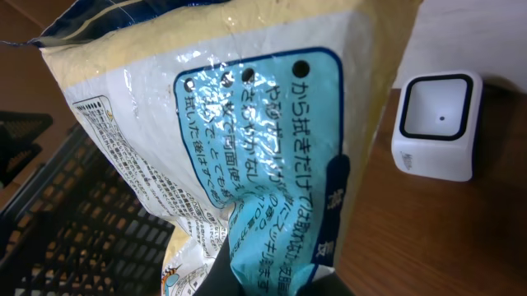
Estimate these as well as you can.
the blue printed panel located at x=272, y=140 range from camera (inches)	2.5
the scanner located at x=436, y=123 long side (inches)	5.3
